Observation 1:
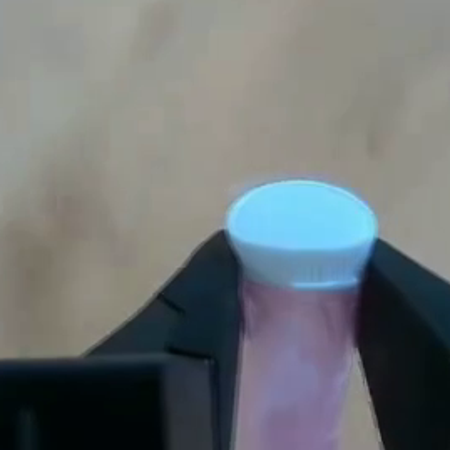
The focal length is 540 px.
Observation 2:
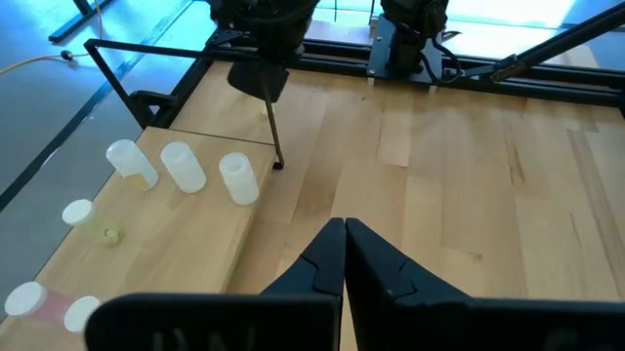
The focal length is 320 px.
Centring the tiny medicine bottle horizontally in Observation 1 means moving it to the left.
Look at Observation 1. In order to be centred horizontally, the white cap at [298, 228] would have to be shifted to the left.
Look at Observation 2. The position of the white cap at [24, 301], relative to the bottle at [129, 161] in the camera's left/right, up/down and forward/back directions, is 3 cm to the left, 12 cm down and 9 cm back.
